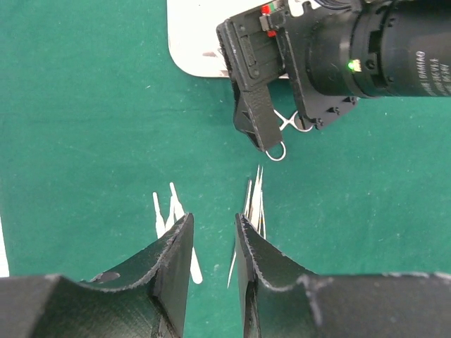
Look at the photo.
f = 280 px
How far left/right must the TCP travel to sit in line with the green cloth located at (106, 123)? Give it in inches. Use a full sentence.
The arm's lateral step to align the jaws with the green cloth located at (106, 123) is 4.9 in left.
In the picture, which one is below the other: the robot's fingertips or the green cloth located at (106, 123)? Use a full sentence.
The robot's fingertips appear below the green cloth located at (106, 123) in the picture.
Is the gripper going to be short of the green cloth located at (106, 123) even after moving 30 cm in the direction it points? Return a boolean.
false
